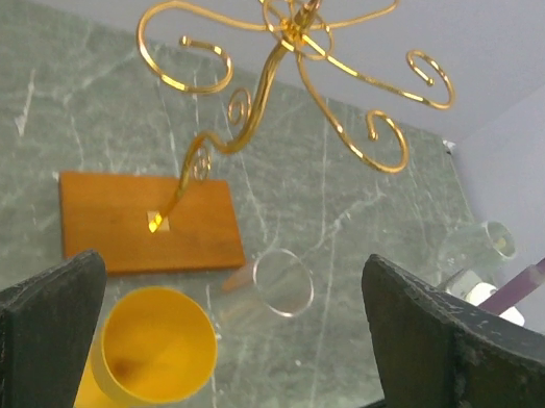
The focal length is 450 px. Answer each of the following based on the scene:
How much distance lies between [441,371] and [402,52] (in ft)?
2.560

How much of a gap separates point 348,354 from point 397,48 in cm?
50.8

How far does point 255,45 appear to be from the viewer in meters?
0.728

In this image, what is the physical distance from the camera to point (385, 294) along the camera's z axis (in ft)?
0.407

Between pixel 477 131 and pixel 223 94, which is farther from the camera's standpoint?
pixel 477 131

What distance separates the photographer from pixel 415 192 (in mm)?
865

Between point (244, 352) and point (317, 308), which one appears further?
point (317, 308)

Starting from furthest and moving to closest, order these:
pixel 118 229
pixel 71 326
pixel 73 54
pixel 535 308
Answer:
pixel 535 308
pixel 73 54
pixel 118 229
pixel 71 326

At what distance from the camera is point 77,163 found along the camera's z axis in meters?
0.520

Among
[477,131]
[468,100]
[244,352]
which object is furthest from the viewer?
[477,131]

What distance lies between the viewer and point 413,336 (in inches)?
4.06

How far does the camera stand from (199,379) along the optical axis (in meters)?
0.326

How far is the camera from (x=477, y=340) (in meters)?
0.078

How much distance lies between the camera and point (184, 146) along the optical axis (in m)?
0.620

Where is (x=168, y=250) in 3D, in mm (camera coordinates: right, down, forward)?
(-120, 53, 511)

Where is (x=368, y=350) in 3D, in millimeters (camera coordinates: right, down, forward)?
(132, 203, 628)

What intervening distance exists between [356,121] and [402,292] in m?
0.793

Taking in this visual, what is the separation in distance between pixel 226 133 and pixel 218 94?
2.97 inches

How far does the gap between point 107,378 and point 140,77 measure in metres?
0.459

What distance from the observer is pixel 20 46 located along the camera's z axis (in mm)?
552

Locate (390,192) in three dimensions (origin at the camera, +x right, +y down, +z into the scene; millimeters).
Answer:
(211, -21, 822)

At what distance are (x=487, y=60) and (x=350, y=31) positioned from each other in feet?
0.917

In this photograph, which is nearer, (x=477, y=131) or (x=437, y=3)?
(x=437, y=3)
